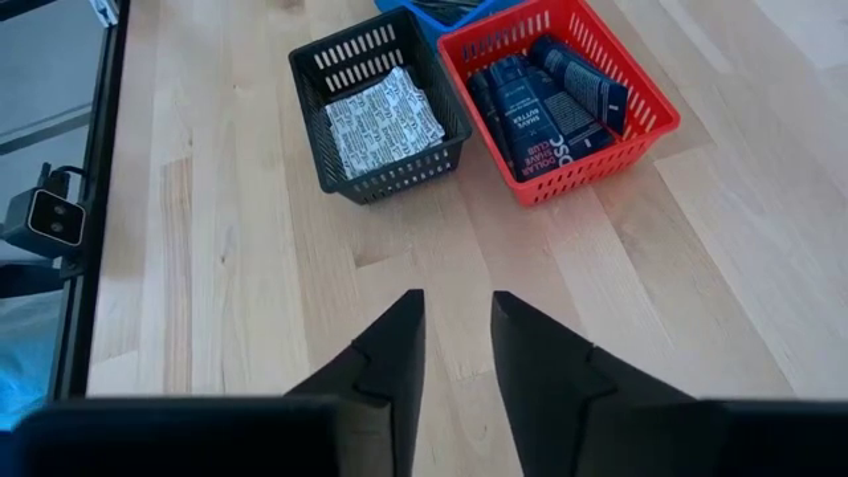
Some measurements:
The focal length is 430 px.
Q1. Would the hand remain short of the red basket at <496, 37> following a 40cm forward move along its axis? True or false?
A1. false

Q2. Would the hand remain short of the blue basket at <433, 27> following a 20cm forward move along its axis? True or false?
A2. true

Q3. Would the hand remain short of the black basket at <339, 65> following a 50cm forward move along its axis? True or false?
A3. false

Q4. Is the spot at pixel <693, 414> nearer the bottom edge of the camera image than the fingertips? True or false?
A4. True.

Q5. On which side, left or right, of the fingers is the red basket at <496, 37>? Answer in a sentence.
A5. With respect to the fingers, the red basket at <496, 37> is located on the right.

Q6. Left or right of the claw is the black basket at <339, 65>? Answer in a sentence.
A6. Aligning the TCP with the black basket at <339, 65> requires a shift to the left.

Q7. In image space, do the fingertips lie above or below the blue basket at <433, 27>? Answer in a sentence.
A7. In the photo, the fingertips are below the blue basket at <433, 27>.

